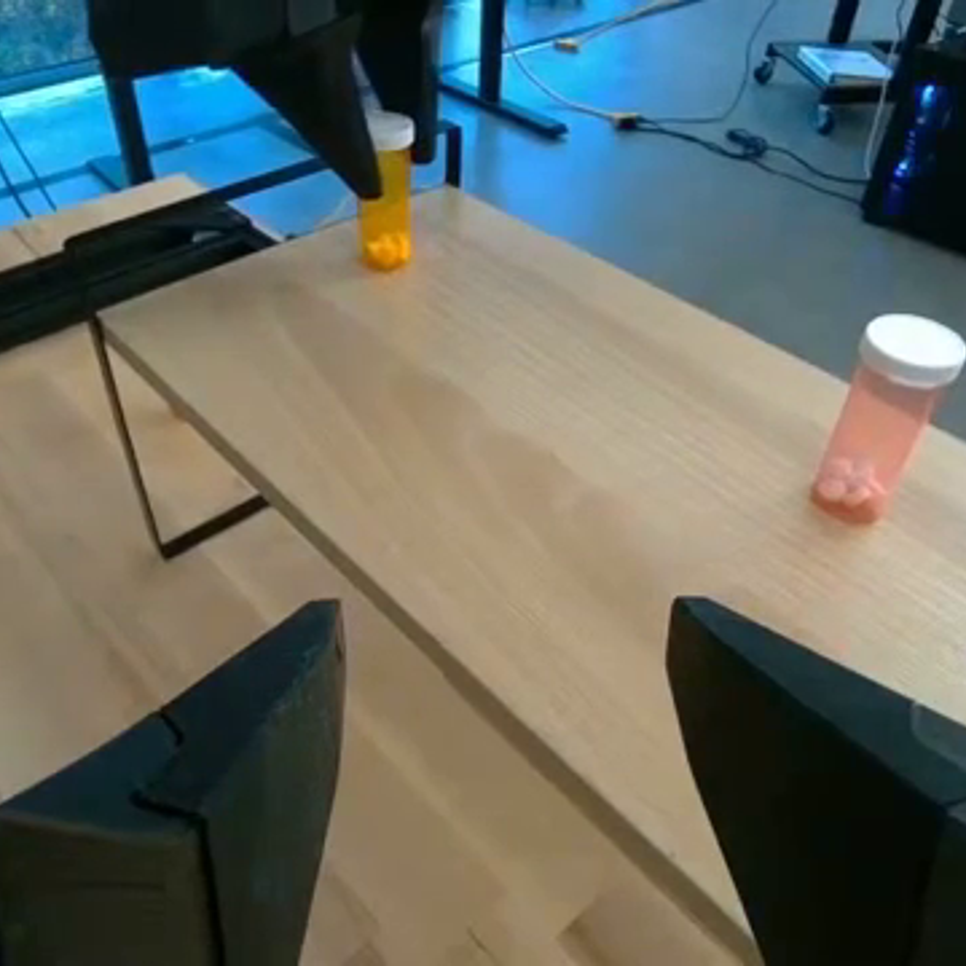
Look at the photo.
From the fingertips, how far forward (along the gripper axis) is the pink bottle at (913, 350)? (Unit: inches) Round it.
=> 6 in.
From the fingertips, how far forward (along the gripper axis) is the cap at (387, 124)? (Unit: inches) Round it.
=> 12 in.
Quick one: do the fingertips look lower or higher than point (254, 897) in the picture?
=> Higher.
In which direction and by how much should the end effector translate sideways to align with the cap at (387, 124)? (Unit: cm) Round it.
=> Left: 3 cm.
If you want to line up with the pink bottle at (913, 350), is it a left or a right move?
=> Right.
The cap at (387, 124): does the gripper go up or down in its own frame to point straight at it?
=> Up.
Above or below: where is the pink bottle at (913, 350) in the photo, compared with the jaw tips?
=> Above.
